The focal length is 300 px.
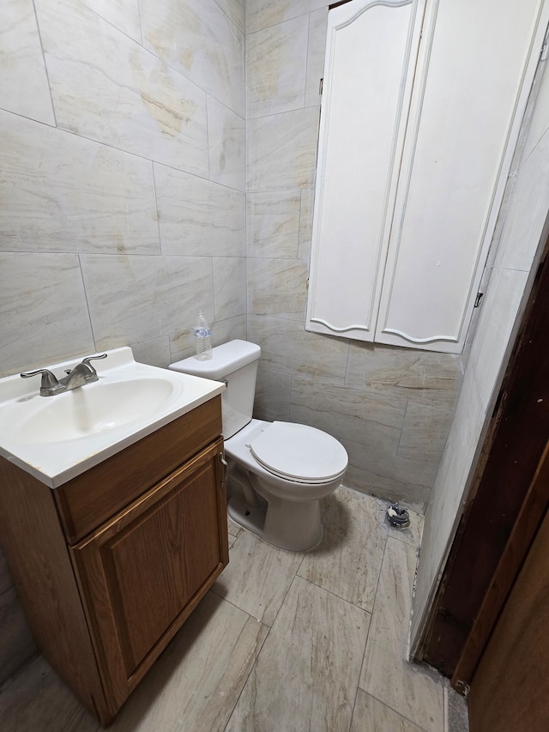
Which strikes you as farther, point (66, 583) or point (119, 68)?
point (119, 68)

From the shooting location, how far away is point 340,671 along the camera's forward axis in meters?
0.94

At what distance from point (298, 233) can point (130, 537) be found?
131 centimetres

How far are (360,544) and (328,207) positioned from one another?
150 centimetres

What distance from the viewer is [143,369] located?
40.6 inches

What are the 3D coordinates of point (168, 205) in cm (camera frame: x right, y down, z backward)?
(-39, -59, -111)

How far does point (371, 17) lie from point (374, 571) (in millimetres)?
2087

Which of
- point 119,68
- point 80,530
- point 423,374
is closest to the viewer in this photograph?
point 80,530

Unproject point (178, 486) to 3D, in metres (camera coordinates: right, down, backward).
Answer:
(-0.26, 0.32, -0.80)

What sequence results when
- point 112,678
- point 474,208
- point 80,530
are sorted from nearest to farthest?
point 80,530 < point 112,678 < point 474,208

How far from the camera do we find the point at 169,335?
1.23 metres

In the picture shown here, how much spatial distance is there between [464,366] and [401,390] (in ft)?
0.90

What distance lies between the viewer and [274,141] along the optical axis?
1.35 m

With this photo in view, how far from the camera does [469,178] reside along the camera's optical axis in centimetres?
106

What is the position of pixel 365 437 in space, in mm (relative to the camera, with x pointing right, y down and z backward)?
(468, 365, -1545)

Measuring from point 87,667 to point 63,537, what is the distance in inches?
16.5

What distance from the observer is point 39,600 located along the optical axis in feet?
2.55

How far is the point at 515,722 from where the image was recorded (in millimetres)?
598

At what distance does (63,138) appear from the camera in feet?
2.64

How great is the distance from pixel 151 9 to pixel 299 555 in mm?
2016

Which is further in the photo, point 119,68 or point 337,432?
point 337,432

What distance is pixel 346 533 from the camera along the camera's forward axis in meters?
1.40

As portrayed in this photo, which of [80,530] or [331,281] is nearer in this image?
[80,530]
